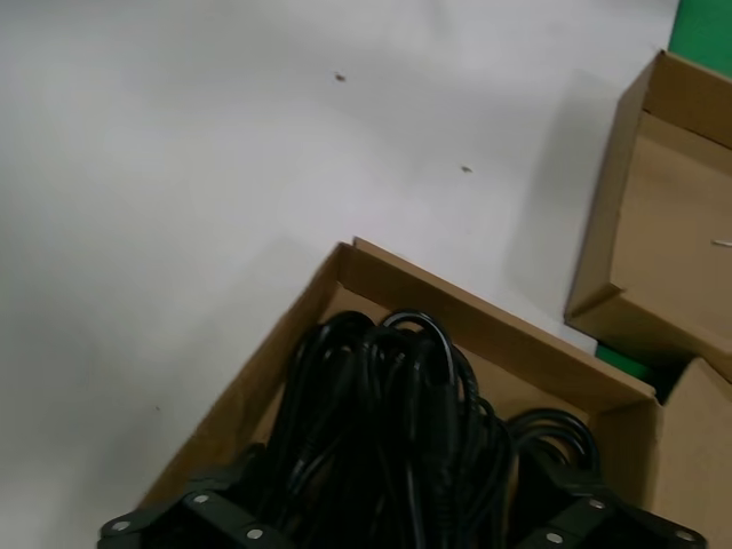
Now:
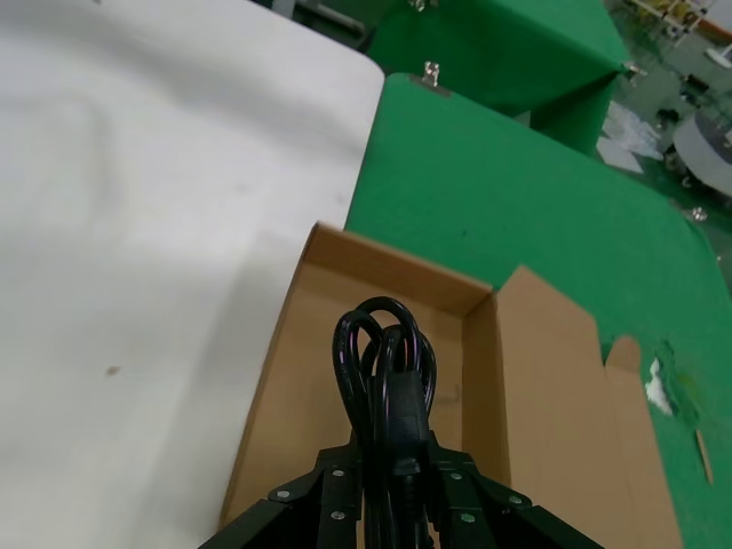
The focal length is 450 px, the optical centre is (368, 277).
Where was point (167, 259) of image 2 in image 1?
[496, 86]
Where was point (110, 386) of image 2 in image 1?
[464, 181]
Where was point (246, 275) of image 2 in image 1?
[567, 109]
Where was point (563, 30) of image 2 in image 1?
out of view
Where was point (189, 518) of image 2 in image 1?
[539, 298]
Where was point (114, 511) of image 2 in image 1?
[480, 277]
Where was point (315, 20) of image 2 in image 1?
out of view
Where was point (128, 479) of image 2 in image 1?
[487, 256]
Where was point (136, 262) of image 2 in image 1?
[471, 85]
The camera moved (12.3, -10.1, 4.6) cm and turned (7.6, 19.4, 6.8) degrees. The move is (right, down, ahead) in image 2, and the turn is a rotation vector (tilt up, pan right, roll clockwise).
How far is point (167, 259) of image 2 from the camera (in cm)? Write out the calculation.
In image 1: (496, 86)
Lens distortion: small
With the camera's turn undone = (496, 86) rotated by (-7.6, -19.4, -6.8) degrees = (320, 154)
Disparity in x = 320 - 167 = 153 px
Pixels from centre = 320 - 368 = -48 px
Depth = (focal length · move right - pixels from centre · move ahead) / disparity = (450 · 12.3 - (-48) · 4.6) / 153 = (5535 - (-220.8)) / 153 = 5755.8 / 153 = 37.6 cm
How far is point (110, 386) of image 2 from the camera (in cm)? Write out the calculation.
In image 1: (464, 181)
Lens distortion: small
With the camera's turn undone = (464, 181) rotated by (-7.6, -19.4, -6.8) degrees = (301, 242)
Disparity in x = 301 - 110 = 191 px
Pixels from centre = 301 - 368 = -67 px
Depth = (focal length · move right - pixels from centre · move ahead) / disparity = (450 · 12.3 - (-67) · 4.6) / 191 = (5535 - (-308.2)) / 191 = 5843.2 / 191 = 30.6 cm
